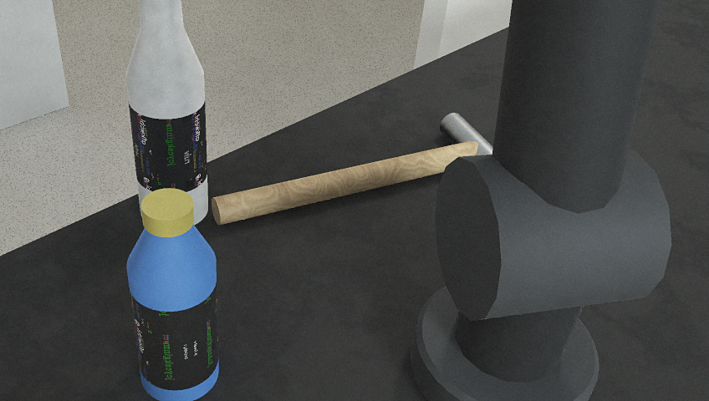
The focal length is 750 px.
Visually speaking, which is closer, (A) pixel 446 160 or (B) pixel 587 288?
(B) pixel 587 288

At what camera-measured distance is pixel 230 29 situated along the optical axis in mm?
2619

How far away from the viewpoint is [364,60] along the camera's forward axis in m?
2.539

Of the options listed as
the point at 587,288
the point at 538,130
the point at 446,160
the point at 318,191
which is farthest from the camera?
the point at 446,160

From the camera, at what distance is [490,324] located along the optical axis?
19.59 inches

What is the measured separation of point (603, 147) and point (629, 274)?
0.278ft

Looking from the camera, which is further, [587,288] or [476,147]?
[476,147]

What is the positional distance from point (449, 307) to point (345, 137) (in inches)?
11.07

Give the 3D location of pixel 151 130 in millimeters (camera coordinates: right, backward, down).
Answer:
(-159, -592, -55)

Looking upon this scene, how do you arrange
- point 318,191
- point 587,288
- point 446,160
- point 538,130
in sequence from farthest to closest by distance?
point 446,160, point 318,191, point 587,288, point 538,130

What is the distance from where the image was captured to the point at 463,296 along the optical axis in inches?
18.85

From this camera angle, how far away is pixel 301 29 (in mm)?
2672

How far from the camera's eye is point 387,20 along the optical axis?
2798 mm

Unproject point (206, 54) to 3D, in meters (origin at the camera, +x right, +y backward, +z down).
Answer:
(-0.484, -2.467, -0.478)

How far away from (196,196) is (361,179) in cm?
15.5

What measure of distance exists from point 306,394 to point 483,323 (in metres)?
0.137

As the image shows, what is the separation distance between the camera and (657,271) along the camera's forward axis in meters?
0.455

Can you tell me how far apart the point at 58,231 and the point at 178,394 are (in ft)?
0.694

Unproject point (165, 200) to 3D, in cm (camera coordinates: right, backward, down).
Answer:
(-11.1, -44.5, 0.0)

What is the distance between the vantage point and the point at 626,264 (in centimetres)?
44.6

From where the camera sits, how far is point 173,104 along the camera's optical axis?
578 millimetres

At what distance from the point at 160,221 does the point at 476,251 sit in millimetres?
187
